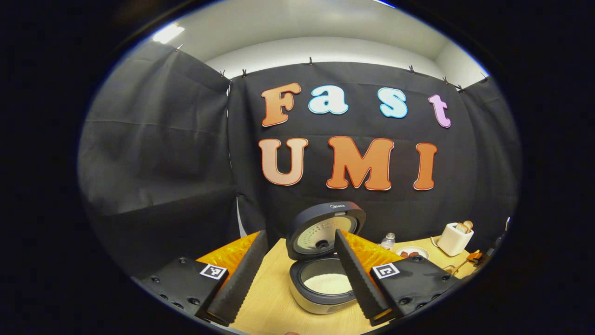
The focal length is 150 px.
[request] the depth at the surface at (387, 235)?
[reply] 49.0 centimetres from the camera.
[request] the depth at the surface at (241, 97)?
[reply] 92.7 centimetres from the camera.
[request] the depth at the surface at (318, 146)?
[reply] 79.0 centimetres from the camera.
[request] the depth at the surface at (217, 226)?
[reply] 77.3 centimetres from the camera.
